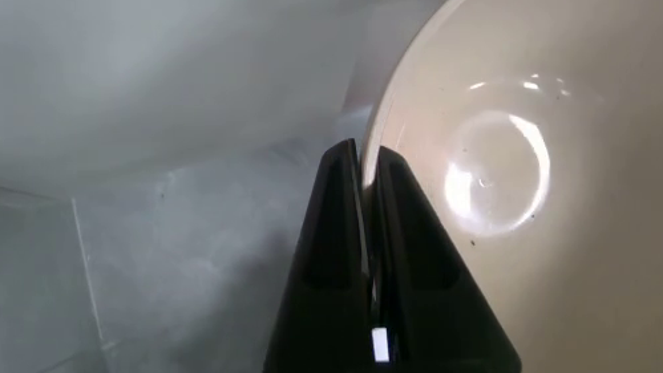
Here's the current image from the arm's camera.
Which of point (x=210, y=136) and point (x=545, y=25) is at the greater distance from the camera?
Point (x=210, y=136).
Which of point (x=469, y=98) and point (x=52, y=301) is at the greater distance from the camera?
Point (x=52, y=301).
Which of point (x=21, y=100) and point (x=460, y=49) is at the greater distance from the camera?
Point (x=21, y=100).
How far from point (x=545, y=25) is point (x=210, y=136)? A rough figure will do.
About 44 cm.
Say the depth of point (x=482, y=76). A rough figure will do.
About 15 cm.
